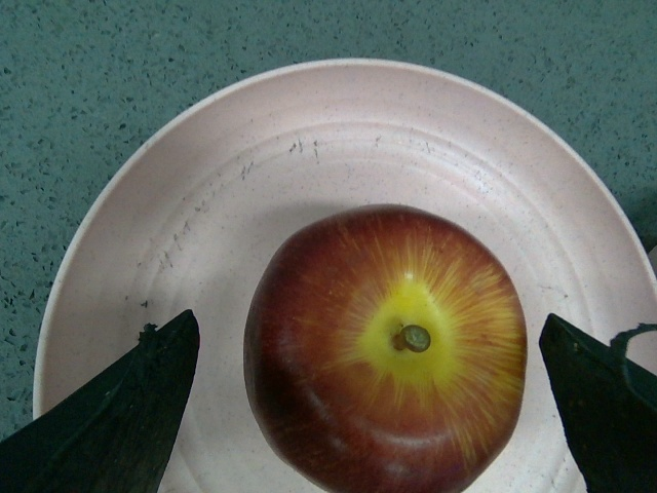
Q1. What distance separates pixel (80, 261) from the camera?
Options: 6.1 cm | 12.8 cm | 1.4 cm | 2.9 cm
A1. 12.8 cm

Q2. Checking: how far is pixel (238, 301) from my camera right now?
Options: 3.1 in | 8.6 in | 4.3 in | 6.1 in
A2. 6.1 in

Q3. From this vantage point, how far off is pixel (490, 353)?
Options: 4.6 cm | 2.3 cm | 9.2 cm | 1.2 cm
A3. 9.2 cm

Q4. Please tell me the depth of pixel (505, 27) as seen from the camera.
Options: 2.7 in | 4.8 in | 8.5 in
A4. 8.5 in

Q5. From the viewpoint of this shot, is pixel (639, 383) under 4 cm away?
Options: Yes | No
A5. No

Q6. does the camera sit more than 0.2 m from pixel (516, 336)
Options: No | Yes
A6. No

